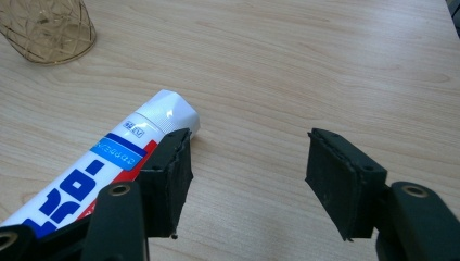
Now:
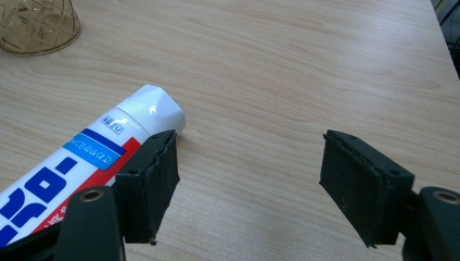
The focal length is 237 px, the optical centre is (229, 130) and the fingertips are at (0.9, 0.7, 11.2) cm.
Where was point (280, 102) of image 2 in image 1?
[289, 101]
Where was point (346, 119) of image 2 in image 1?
[355, 115]
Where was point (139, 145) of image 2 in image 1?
[157, 144]
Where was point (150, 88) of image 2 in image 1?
[166, 93]
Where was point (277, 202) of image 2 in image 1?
[288, 197]
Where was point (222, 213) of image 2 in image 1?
[237, 208]
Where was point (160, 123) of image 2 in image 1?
[176, 125]
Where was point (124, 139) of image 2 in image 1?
[145, 142]
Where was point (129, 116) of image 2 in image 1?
[149, 121]
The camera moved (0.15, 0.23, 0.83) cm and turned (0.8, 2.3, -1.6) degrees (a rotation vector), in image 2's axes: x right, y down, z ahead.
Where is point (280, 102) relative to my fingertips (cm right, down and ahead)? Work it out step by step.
Same point in image 1: (289, 101)
Lens distortion: small
Corrected for the turn = (289, 101) rotated by (-0.8, -2.3, 1.6) degrees = (280, 106)
Disparity in y = 106 - 102 = 4 px, too small to triangulate
Estimated depth ≈ 19.1 cm
Right of the camera = (x - centre x) × depth / focal length = (280 - 229) × 19.1 / 237 = 4.1 cm
Down from the camera = (y - centre y) × depth / focal length = (102 - 130) × 19.1 / 237 = -2.3 cm
From the fingertips = (right, down, depth) - fingertips = (4.1, -2.3, 19.1) - (0.9, 0.7, 11.2) = (3.2, -3.0, 7.9) cm
Would the fingertips close on that exact spot? no
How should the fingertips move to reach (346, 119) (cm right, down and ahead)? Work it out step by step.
Same point in image 1: (355, 115)
Lens distortion: small
Corrected for the turn = (355, 115) rotated by (-0.8, -2.3, 1.6) degrees = (343, 122)
Disparity in x = 343 - 346 = -3 px, too small to triangulate
Estimated depth ≈ 18.5 cm
Right of the camera = (x - centre x) × depth / focal length = (346 - 229) × 18.5 / 237 = 9.1 cm
Down from the camera = (y - centre y) × depth / focal length = (119 - 130) × 18.5 / 237 = -0.9 cm
From the fingertips = (right, down, depth) - fingertips = (9.1, -0.9, 18.5) - (0.9, 0.7, 11.2) = (8.2, -1.6, 7.3) cm
Would the fingertips close on that exact spot? no
